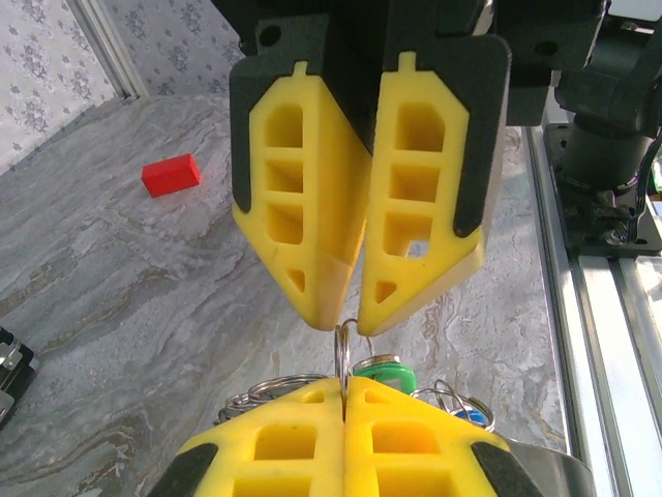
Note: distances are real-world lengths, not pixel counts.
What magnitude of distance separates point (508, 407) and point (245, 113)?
0.248 meters

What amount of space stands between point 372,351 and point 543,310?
0.134 metres

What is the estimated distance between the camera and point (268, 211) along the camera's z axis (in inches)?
4.08

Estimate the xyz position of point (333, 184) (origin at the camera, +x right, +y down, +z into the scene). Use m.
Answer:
(-0.001, -0.017, 0.105)

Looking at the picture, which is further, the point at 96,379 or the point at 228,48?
the point at 228,48

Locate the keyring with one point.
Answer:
[341, 351]

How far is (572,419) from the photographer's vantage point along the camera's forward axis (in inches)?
9.89

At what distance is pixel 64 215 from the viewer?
49.3cm

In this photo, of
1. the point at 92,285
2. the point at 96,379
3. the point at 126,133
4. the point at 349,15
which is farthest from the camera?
the point at 126,133

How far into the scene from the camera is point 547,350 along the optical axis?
28.3cm

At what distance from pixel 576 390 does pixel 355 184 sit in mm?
235

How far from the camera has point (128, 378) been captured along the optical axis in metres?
0.317

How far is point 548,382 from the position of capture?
0.878ft

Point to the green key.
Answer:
[385,371]

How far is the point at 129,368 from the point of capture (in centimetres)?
32.4

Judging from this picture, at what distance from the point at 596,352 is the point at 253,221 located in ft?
0.906

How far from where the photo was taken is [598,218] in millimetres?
348

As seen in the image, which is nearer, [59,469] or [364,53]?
[364,53]

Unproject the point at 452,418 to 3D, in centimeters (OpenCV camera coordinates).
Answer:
(2.0, 2.9, 7.0)
